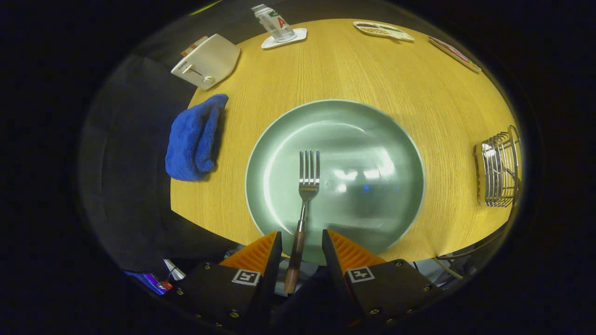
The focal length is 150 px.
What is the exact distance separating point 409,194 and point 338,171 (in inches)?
3.33

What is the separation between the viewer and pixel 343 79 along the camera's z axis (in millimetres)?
188

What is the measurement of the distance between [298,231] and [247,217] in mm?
104

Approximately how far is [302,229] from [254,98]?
26.1cm

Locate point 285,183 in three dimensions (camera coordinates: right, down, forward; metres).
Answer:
(-0.020, 0.014, 0.189)

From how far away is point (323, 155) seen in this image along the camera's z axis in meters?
0.176

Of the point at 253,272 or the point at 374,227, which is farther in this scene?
the point at 374,227

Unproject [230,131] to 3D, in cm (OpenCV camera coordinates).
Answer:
(-13.3, -9.0, 25.2)

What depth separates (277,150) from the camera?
0.640ft

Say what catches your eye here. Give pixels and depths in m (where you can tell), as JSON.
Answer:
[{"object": "fork", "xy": [308, 177], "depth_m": 0.178}, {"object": "wire cutlery holder", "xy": [500, 170]}, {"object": "blue cloth", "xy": [193, 139], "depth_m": 0.203}, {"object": "glass bottle", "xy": [274, 22]}, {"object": "white toaster", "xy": [207, 60]}, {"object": "round metal plate", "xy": [368, 139], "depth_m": 0.156}]

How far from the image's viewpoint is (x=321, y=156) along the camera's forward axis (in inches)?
6.96

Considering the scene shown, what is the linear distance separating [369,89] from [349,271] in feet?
0.784

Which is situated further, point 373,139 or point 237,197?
point 237,197

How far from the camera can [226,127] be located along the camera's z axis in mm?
258

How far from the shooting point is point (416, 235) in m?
0.124

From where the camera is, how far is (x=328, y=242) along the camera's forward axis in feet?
0.388

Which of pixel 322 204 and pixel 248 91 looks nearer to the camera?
pixel 322 204

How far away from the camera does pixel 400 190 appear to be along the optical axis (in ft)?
0.443
